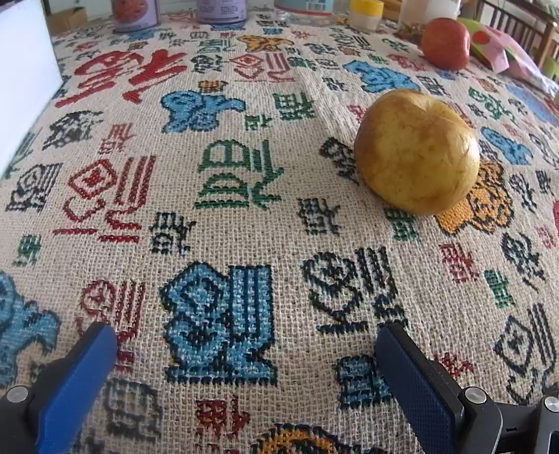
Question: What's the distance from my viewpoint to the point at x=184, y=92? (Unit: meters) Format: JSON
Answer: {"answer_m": 0.222}

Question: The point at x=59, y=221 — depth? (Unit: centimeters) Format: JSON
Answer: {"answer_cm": 13.8}

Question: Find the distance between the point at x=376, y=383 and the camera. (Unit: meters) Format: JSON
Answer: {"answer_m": 0.106}

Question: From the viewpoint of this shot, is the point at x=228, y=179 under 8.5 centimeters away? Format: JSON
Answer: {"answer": false}

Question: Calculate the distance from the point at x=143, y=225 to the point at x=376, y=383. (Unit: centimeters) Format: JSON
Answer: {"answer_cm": 12.2}

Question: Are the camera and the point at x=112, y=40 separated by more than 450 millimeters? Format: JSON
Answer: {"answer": false}

